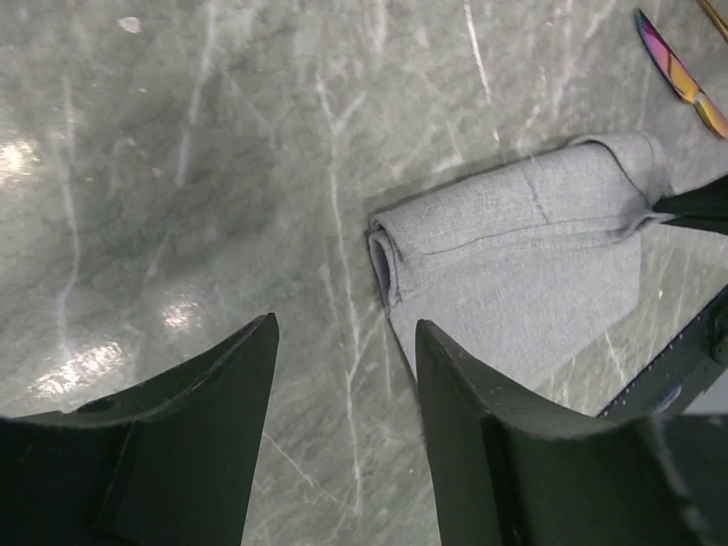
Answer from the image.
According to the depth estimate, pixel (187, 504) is 7.7 centimetres from the camera.
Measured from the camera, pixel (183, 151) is 20.0 centimetres away.
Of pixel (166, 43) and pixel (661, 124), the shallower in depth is pixel (166, 43).
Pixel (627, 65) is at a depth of 34.6 centimetres.
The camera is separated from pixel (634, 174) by 32.8 centimetres.
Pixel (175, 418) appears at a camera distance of 7.2 centimetres.
